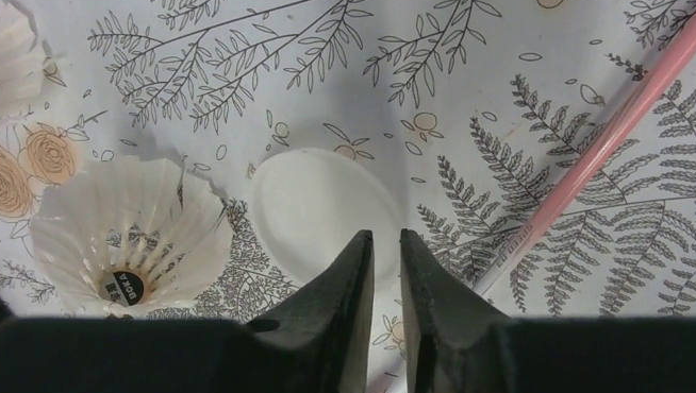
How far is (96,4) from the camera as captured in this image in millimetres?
188

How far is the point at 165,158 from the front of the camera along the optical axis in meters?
0.196

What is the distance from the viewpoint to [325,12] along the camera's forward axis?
0.158 meters

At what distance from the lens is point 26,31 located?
0.655 feet

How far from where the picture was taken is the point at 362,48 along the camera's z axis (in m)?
0.158

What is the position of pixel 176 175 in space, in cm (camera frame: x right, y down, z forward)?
(-7.2, -0.9, 20.1)

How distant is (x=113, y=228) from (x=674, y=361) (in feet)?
0.672

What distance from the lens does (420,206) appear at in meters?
0.172

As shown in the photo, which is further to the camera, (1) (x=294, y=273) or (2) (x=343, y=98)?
(1) (x=294, y=273)

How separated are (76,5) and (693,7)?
0.221m

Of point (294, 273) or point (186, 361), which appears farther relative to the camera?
point (294, 273)

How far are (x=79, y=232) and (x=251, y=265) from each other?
0.219 ft

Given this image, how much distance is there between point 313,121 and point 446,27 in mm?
59

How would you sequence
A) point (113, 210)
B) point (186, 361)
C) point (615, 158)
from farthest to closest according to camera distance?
1. point (113, 210)
2. point (615, 158)
3. point (186, 361)

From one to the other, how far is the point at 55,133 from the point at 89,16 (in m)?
0.060

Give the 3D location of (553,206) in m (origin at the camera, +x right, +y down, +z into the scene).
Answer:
(0.067, 0.003, 0.144)

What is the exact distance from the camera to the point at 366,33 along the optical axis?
156mm

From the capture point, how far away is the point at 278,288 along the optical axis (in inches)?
8.23

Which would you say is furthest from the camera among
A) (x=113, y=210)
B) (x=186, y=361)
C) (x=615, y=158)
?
(x=113, y=210)

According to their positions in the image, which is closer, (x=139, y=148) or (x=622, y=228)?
(x=622, y=228)

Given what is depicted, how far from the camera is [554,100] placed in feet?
0.469

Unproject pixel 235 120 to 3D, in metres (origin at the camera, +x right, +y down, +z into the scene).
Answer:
(-0.044, -0.030, 0.185)

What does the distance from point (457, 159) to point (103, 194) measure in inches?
5.40
